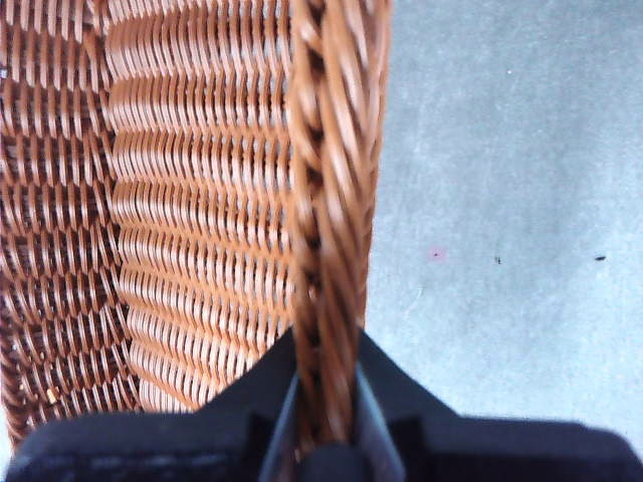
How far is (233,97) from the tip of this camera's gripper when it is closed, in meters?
0.101

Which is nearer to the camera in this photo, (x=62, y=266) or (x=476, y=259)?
(x=62, y=266)

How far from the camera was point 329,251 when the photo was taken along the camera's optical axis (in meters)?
0.093

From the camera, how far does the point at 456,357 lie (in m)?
0.290

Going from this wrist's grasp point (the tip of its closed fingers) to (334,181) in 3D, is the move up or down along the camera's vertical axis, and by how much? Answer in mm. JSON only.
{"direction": "up", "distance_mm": 38}

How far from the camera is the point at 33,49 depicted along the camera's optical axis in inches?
8.37

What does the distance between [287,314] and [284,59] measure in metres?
0.094

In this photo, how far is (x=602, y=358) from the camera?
0.843 ft

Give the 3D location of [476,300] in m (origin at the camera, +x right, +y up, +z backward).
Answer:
(0.092, -0.038, -0.284)

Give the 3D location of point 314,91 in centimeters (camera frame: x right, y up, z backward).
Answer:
(-0.3, 3.0, -9.1)

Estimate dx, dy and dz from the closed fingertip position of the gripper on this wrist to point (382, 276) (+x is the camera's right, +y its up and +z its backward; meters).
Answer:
(0.036, 0.001, -0.175)

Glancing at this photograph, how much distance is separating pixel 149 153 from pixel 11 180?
6.6 cm

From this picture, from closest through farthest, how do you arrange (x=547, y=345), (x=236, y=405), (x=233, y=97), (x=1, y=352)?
(x=236, y=405) < (x=233, y=97) < (x=1, y=352) < (x=547, y=345)

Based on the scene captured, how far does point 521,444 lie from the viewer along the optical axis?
0.180 ft

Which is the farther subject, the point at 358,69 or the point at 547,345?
the point at 547,345

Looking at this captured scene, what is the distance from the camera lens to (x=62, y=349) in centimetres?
23.0

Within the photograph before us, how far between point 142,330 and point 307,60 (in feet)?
0.637

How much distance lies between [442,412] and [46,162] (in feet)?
0.735

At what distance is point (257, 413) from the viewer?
79 mm

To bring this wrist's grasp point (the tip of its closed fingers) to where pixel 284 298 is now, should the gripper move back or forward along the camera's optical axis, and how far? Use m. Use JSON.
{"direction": "forward", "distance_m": 0.041}

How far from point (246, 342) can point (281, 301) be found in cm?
2.8

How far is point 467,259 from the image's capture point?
11.25 inches

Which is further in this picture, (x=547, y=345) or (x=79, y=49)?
(x=547, y=345)

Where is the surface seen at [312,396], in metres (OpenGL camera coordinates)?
(-0.004, -0.034, -0.098)

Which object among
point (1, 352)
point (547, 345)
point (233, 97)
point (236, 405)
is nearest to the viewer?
point (236, 405)

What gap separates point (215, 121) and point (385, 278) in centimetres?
16.6

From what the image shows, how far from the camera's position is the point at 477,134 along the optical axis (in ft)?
0.922
